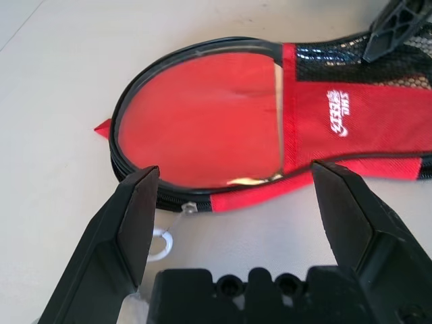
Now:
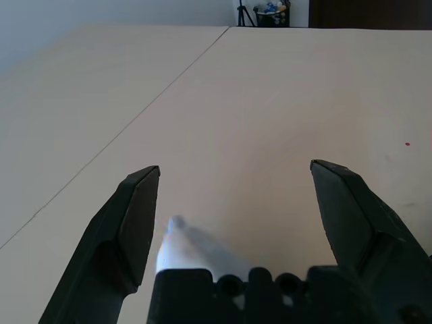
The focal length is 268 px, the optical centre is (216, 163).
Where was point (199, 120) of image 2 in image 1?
out of view
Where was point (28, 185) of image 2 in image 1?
out of view
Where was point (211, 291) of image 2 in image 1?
on the gripper
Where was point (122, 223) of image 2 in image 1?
on the gripper
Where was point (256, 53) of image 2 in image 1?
out of view
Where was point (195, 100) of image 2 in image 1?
out of view
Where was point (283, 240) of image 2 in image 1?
[168, 32]
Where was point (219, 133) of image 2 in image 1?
out of view
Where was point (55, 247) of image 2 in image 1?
out of view
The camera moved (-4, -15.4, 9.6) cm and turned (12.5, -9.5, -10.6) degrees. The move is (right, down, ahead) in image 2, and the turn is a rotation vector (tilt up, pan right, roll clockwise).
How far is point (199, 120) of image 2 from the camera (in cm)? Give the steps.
Same point in image 1: out of view, so can't triangulate
Depth ≈ 38.4 cm
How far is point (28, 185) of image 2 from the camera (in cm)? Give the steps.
Same point in image 1: out of view, so can't triangulate
Depth ≈ 35.3 cm
